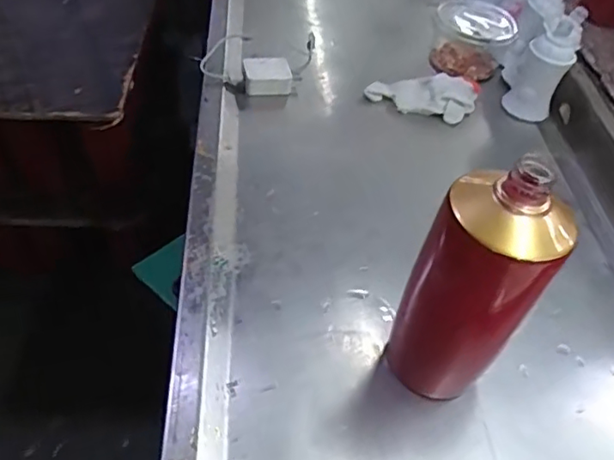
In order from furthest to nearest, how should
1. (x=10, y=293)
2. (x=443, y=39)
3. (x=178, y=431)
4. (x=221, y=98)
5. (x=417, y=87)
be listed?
(x=10, y=293) > (x=443, y=39) > (x=417, y=87) > (x=221, y=98) > (x=178, y=431)

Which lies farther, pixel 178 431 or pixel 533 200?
pixel 178 431

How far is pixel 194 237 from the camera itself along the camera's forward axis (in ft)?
1.731

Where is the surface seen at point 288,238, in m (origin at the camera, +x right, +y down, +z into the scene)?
(-0.018, 0.008, 0.548)

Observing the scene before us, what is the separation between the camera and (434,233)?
0.386 m

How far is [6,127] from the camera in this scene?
864 mm

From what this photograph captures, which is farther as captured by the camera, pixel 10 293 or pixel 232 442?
pixel 10 293

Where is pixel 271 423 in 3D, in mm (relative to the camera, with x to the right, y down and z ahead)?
(-25, 140, 423)

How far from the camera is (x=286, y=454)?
0.412 m

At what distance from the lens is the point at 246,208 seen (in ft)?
1.874

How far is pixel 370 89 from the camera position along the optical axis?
75.2 centimetres

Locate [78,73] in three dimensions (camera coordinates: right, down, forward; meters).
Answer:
(-0.357, -0.245, 0.914)

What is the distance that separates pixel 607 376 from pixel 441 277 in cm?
21.0

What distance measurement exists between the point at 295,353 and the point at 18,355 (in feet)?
2.985

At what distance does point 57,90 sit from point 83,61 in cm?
8.6

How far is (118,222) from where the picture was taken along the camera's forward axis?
1.032 metres

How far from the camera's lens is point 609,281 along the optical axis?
0.580 metres

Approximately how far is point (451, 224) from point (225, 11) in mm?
667

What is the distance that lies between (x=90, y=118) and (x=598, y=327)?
72.2cm

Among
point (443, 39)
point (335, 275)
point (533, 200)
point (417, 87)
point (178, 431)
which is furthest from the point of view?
point (443, 39)

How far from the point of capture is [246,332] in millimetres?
469

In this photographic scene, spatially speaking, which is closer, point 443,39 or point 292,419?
point 292,419

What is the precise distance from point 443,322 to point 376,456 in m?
0.110
